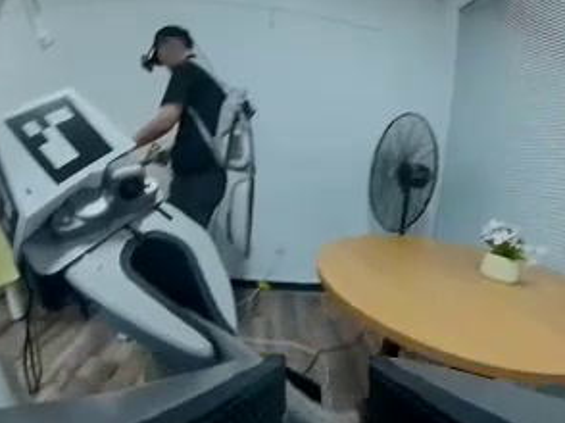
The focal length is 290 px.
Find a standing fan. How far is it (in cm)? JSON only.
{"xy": [408, 174], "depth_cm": 179.4}
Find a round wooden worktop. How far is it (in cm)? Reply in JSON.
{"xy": [475, 318], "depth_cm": 57.0}
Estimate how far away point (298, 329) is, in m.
1.725
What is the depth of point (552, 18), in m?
1.049
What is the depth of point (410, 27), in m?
1.965
